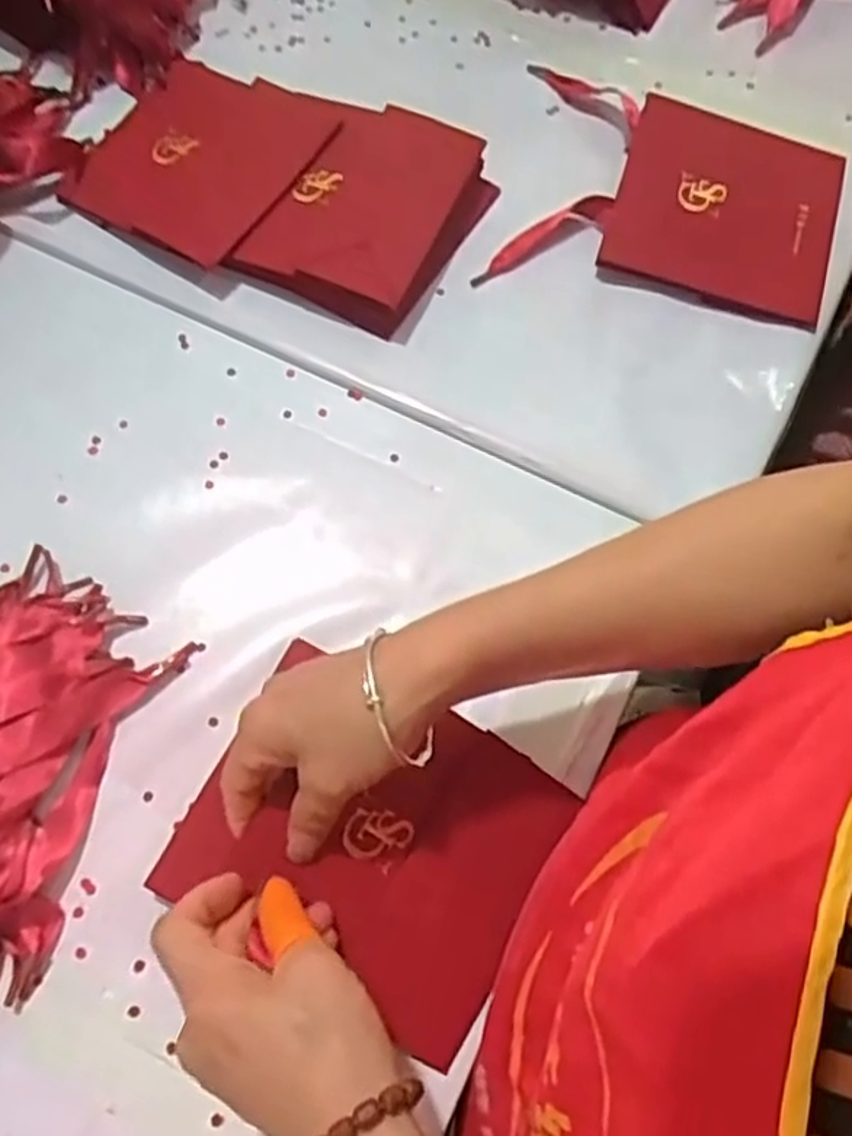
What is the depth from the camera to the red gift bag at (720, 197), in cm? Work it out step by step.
Edges: (620, 179), (831, 247)
True size across the view ~ 14.2 cm
Size in pixels = sqrt((831 - 620)**2 + (247 - 179)**2) = 222 px
Focal length ~ 870 px
Depth = focal length * true size / size in pixels = 870 * 14.2 / 222 = 55.6 cm
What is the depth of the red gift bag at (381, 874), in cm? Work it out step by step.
Edges: (207, 778), (500, 963)
True size across the view ~ 16.1 cm
Size in pixels = sqrt((500 - 207)**2 + (963 - 778)**2) = 347 px
Depth = focal length * true size / size in pixels = 870 * 16.1 / 347 = 40.4 cm
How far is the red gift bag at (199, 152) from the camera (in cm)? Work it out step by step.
Edges: (60, 196), (339, 116)
True size across the view ~ 18.8 cm
Size in pixels = sqrt((339 - 60)**2 + (196 - 116)**2) = 290 px
Depth = focal length * true size / size in pixels = 870 * 18.8 / 290 = 56.4 cm
